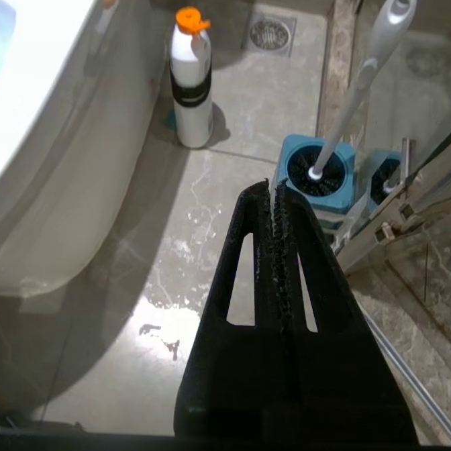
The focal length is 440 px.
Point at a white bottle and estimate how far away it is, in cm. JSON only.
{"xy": [190, 41], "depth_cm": 55.1}
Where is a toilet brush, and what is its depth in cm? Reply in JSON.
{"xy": [318, 160], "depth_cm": 56.4}
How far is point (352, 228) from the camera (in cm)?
56.7
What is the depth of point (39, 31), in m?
0.36
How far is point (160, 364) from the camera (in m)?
0.66
